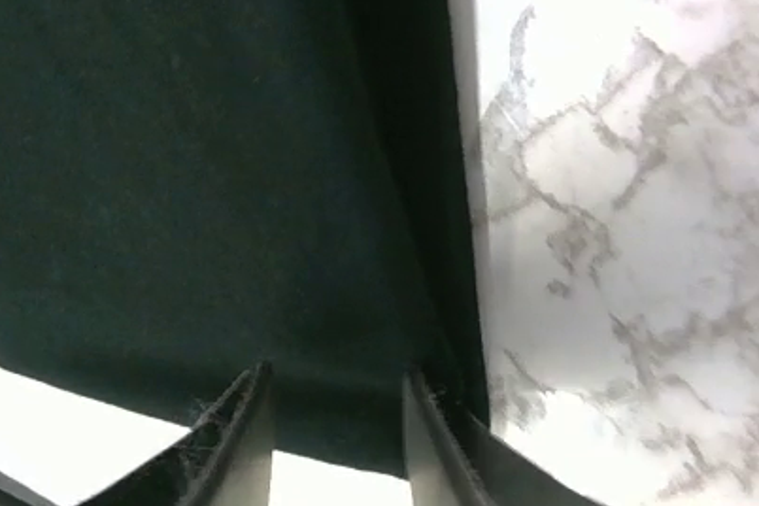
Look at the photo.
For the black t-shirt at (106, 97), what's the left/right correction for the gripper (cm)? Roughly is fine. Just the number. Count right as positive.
-5
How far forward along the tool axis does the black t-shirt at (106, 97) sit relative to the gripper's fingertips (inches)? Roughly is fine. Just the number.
2
